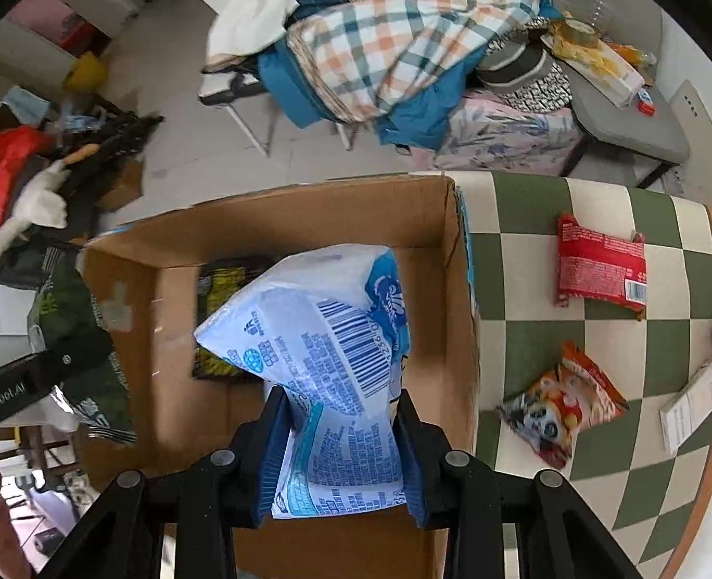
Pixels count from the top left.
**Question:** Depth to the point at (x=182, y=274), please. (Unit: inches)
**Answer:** ~12.1 inches

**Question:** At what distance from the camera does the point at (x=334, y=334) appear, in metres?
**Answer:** ~0.088 metres

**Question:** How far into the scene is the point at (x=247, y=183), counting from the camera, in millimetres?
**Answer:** ~1153 millimetres

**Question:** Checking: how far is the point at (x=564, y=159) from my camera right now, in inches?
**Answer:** ~29.7 inches

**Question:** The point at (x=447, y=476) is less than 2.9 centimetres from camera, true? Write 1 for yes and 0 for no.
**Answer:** 0

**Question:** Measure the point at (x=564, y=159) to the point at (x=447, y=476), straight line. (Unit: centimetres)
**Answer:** ~101.5 centimetres

